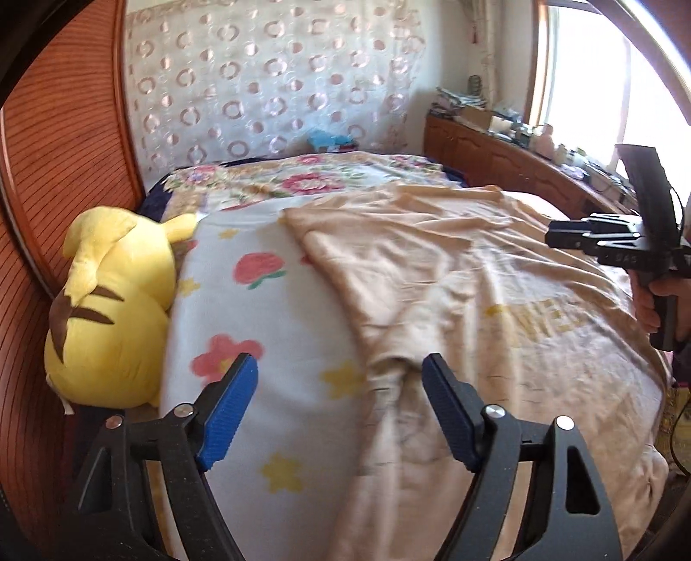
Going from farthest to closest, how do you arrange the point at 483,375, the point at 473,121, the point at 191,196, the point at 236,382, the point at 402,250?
the point at 473,121 → the point at 191,196 → the point at 402,250 → the point at 483,375 → the point at 236,382

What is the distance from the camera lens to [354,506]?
0.335 ft

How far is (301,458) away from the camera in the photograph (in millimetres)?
131

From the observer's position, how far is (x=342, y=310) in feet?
0.701

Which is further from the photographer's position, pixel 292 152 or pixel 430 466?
pixel 292 152

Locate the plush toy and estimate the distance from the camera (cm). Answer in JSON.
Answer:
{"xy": [112, 302], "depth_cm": 30.8}

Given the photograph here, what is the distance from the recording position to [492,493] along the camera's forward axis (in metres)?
0.039

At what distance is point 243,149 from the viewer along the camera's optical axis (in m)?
1.715

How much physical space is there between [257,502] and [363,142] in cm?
224.7

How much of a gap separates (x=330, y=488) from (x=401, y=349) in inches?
3.96

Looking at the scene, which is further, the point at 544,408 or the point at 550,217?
the point at 550,217

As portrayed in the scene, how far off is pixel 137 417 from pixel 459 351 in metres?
0.508

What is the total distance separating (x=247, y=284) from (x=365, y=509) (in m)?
0.201

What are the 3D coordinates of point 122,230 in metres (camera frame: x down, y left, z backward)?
(-0.097, 0.356, -0.322)

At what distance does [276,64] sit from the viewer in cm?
132.8

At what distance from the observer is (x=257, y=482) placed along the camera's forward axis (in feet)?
0.385

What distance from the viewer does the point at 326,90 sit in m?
1.574

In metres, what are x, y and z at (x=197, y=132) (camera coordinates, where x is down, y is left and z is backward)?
(-1.149, 1.033, -1.495)
